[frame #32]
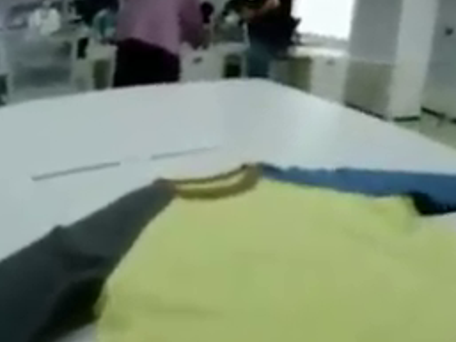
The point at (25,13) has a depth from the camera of 5.246 m.
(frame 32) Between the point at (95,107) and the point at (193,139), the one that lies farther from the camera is the point at (95,107).
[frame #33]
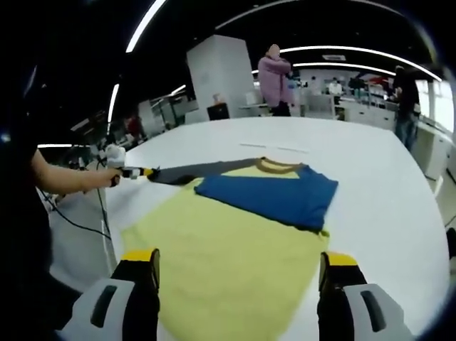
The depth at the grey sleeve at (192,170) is 0.488 m.
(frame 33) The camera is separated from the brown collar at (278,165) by 0.392 m.
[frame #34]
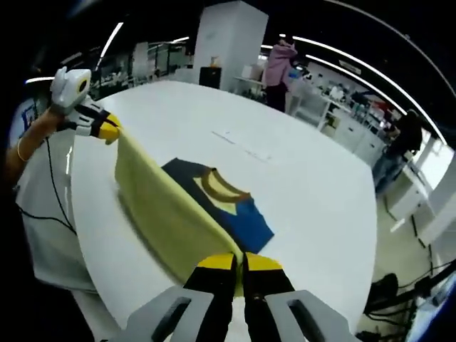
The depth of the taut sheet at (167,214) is 0.163 m.
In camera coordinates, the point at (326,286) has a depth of 0.225 m.
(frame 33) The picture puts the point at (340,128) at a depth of 0.614 m.
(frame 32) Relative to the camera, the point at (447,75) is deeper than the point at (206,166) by 3.791 m.
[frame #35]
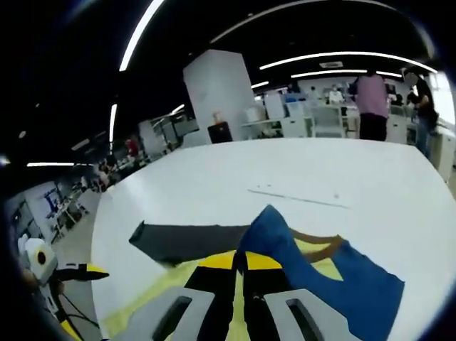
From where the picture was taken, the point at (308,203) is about 0.330 m away.
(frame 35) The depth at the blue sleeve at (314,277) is 0.158 m.
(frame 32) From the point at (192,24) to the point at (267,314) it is 2.273 m.
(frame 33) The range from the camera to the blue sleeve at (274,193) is 0.297 m.
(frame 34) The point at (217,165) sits 0.433 m from the camera.
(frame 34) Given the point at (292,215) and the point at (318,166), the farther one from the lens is the point at (318,166).
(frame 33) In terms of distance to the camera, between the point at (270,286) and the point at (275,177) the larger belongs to the point at (275,177).
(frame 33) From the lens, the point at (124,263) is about 0.071 m away.
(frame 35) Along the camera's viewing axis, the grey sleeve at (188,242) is 0.313 m out.
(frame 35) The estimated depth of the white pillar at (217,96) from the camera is 2.553 m.
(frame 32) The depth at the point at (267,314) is 0.250 m.
